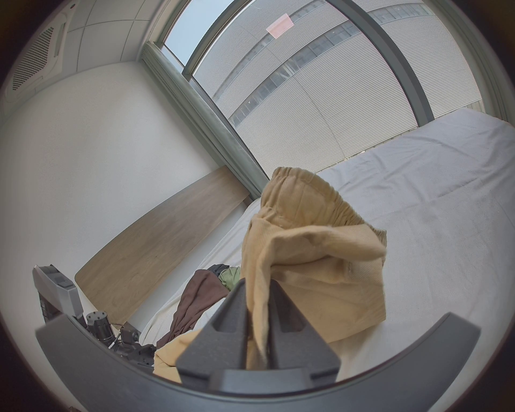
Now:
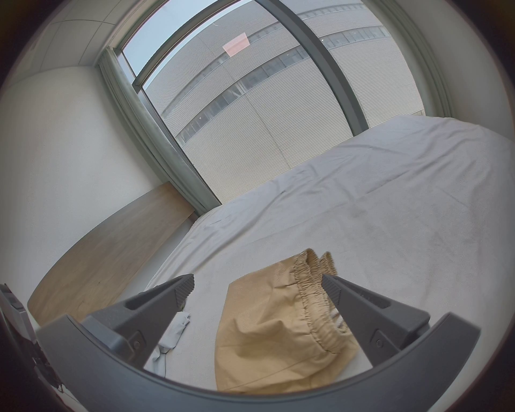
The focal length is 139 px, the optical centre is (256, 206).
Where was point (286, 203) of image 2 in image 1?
[352, 195]
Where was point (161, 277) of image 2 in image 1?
[216, 255]
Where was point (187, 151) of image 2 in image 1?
[240, 135]
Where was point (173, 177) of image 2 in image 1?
[230, 161]
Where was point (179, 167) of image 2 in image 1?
[236, 152]
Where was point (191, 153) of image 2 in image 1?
[247, 138]
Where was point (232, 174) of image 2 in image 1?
[289, 159]
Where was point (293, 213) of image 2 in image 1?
[360, 207]
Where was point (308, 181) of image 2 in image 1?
[375, 174]
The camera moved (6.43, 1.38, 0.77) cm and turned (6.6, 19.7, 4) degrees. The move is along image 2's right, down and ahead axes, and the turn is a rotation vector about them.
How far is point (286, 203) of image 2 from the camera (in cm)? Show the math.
In image 1: (352, 195)
Lens distortion: too large to triangulate
Depth ≈ 55.8 cm
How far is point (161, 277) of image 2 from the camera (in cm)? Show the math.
In image 1: (216, 255)
Lens distortion: too large to triangulate
Depth ≈ 62.7 cm
